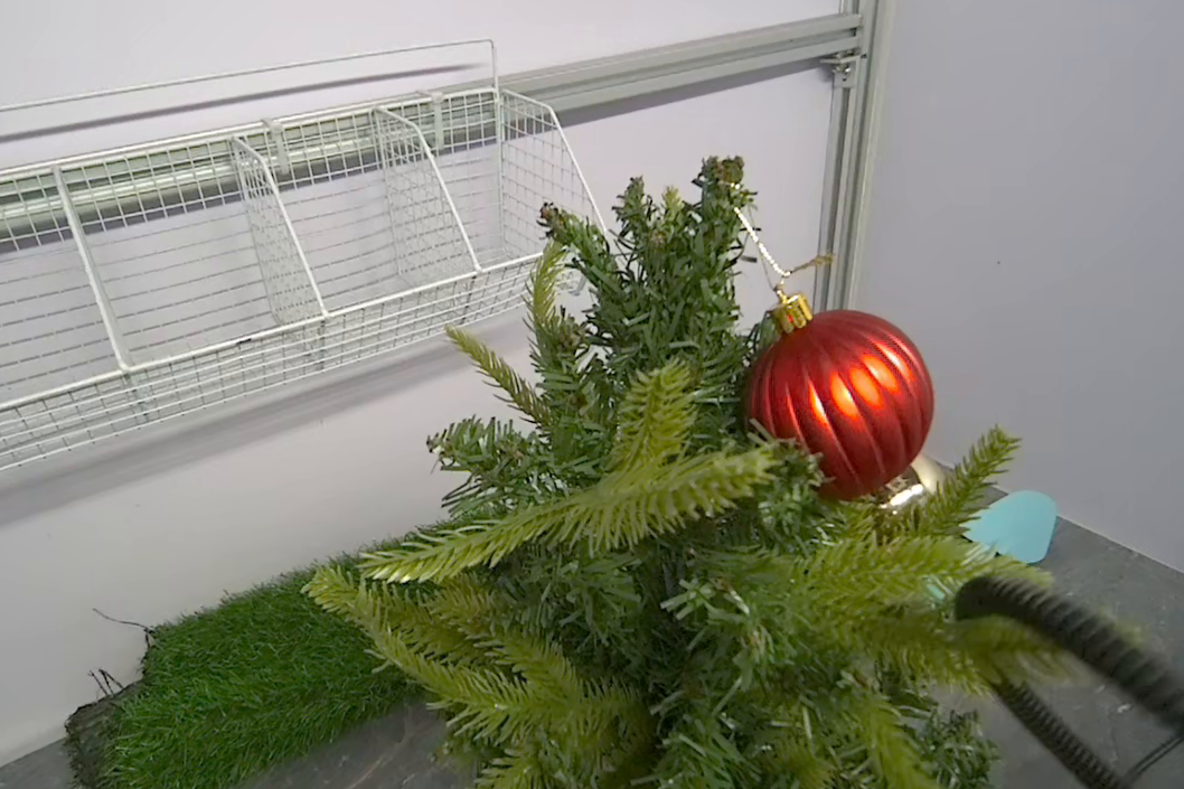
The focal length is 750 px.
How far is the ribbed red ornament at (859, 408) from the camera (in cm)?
21.6
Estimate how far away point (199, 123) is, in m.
0.520
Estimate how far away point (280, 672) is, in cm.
59.3
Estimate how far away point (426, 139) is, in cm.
60.4
